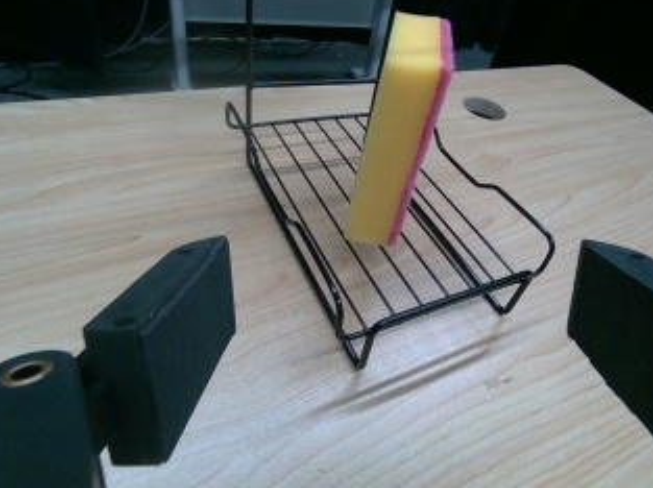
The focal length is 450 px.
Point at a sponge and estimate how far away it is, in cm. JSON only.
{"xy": [418, 61], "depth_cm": 19.4}
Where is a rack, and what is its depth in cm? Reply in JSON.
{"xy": [464, 255], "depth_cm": 32.6}
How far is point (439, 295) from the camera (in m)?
0.296
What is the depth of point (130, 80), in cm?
164.8
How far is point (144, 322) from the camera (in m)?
0.065
